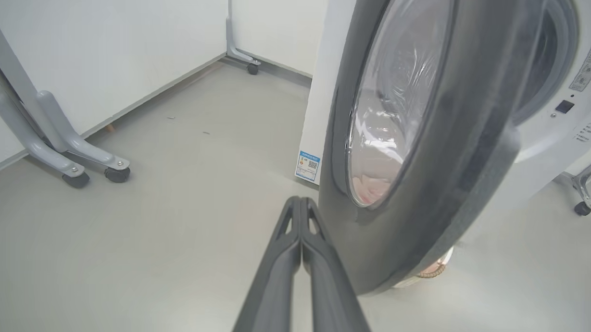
[request] Distance to the point at (189, 54) exceeds distance to the point at (454, 266) by how much in mm? Format: JSON
[reply] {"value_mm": 318}
[request] Distance to the point at (301, 81) exceeds distance to the point at (107, 41) by how much in mm? Format: JSON
[reply] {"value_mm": 511}
[request] Distance to the point at (292, 54) exceeds distance to the point at (79, 280) by how much in mm? Format: JSON
[reply] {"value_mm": 688}
[request] What's the z-distance of the point at (198, 186) from the camera in mm? Format: JSON
[reply] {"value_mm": 636}
[request] Quick check: how far is the point at (189, 54) from the point at (454, 266) in mm? Format: JSON
[reply] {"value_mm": 1229}
